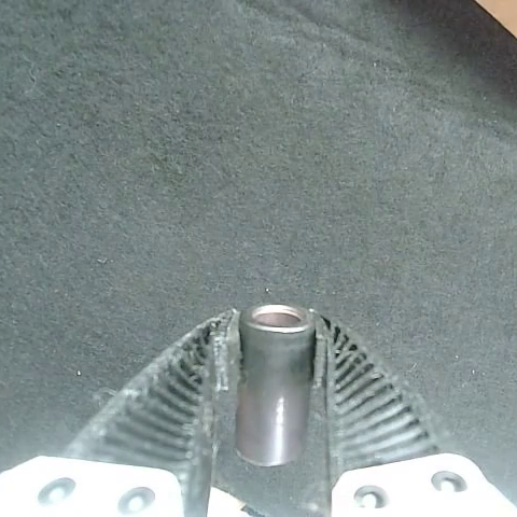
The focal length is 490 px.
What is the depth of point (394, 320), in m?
0.232
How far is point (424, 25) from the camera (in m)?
0.227
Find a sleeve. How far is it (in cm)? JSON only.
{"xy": [275, 377], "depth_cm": 12.1}
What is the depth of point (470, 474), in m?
0.078
